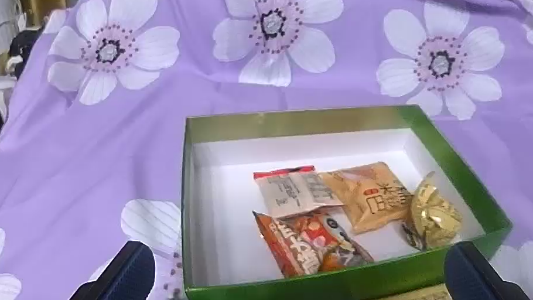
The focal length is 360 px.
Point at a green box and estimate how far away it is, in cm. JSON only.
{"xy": [345, 297], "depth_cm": 25.6}
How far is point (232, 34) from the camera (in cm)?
56.2
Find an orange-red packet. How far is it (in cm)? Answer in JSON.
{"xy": [306, 248], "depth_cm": 27.1}
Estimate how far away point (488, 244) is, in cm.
27.0
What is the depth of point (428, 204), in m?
0.320
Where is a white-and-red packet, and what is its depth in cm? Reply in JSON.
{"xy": [296, 191], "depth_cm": 34.6}
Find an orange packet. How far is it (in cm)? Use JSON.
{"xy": [372, 200], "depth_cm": 33.6}
